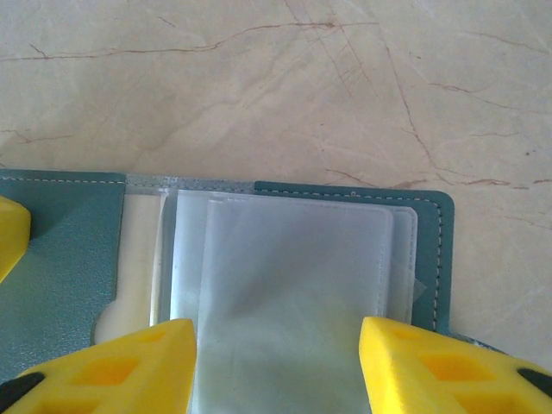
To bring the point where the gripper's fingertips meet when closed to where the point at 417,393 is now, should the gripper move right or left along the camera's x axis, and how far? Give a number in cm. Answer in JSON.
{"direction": "right", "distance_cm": 2.4}

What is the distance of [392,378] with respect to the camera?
70mm

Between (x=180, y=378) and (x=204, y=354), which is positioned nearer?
(x=180, y=378)

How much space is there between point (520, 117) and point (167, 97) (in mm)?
107

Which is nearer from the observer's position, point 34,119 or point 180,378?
point 180,378

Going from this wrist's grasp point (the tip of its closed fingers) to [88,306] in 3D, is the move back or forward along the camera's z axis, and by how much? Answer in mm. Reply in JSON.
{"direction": "forward", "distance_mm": 21}

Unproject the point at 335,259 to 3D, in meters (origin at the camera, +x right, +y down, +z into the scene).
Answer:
(0.019, 0.015, 0.101)

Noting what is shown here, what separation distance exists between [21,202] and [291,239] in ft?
0.31

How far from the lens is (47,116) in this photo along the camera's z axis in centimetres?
11.5

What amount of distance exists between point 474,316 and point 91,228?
12.3 cm

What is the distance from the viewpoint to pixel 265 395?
0.336ft

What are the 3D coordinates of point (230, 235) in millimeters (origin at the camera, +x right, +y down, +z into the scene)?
(-13, 8, 105)

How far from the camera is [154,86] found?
11.0 cm

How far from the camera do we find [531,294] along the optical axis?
0.10m

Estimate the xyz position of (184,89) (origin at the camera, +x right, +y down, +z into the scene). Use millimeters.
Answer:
(-28, -38, 109)

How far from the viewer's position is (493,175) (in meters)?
0.10

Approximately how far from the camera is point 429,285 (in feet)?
0.33

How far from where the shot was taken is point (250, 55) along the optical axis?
106 millimetres

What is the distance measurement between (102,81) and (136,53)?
1.5 cm

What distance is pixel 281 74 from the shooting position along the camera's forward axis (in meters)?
0.10

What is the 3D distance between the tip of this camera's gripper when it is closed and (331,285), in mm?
22

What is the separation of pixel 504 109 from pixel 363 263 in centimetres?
6.0

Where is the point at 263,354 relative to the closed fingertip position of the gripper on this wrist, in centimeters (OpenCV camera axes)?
(-0.4, 0.9, 1.0)

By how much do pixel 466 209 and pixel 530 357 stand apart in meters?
0.05
